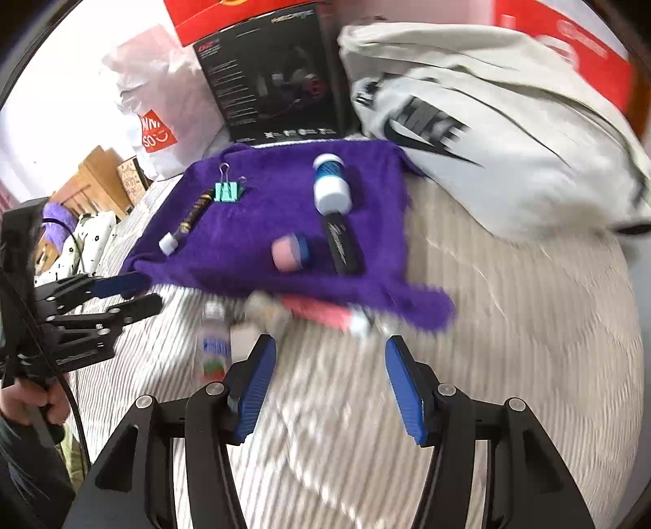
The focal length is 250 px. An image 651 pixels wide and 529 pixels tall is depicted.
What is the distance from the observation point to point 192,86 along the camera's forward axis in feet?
0.917

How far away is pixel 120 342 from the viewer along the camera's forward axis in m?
0.238

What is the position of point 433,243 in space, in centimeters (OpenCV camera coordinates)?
(10.2, -3.2, 23.5)

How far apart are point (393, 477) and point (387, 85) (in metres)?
0.405

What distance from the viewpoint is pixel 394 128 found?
0.255 meters

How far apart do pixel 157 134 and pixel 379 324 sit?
0.445 metres

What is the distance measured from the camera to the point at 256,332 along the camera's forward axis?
19.4 centimetres

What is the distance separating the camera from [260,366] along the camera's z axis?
9.2 cm

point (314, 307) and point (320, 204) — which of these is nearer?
point (314, 307)

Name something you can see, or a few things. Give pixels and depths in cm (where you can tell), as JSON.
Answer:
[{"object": "purple towel", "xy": [285, 212], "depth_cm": 28.3}, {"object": "white cap", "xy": [169, 244], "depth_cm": 27.7}, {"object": "grey logo bag", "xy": [488, 134], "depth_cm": 16.0}, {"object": "small clear bottle", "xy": [214, 346]}, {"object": "black box", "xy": [277, 77], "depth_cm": 27.7}, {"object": "small pink-topped jar", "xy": [291, 252], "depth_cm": 22.7}]

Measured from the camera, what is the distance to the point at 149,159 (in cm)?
35.6

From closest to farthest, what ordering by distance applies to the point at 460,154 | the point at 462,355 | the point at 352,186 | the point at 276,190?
1. the point at 462,355
2. the point at 460,154
3. the point at 352,186
4. the point at 276,190

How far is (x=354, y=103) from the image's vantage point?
30.2 cm

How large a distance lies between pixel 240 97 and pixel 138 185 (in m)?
0.612

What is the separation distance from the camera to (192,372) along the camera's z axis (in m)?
0.206

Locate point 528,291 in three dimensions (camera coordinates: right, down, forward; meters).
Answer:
(0.194, 0.015, 0.189)

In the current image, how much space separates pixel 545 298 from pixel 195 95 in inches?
22.14

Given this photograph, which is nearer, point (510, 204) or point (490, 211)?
point (510, 204)
